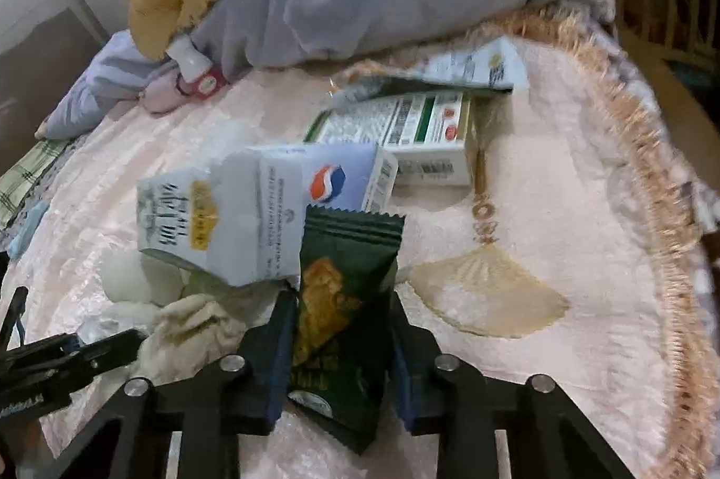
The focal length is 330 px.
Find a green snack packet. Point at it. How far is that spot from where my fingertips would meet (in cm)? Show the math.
Where the fingertips would meet: pixel (333, 309), depth: about 12.9 cm
Green snack packet: pixel (347, 256), depth: about 9.1 cm
Forward = object depth - fingertip depth = 9.1 - 12.9 = -3.8 cm
Right of the fingertips: about 0.4 cm
Down from the fingertips: about -2.6 cm
Total distance = sqrt(forward^2 + right^2 + down^2) = sqrt((-3.8)^2 + 0.4^2 + (-2.6)^2) = 4.6 cm
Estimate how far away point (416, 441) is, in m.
0.094
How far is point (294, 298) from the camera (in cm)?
10.8
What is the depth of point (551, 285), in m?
0.106
